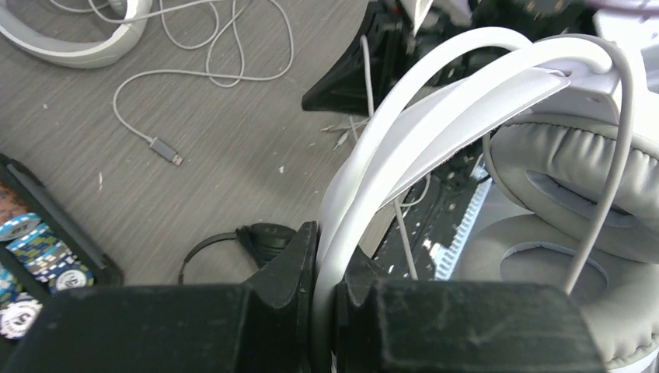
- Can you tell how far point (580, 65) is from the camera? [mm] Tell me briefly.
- It's about 117 mm away.
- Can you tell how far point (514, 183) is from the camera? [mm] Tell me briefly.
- It's about 193 mm away.
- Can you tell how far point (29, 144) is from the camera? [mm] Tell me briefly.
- It's about 424 mm away.
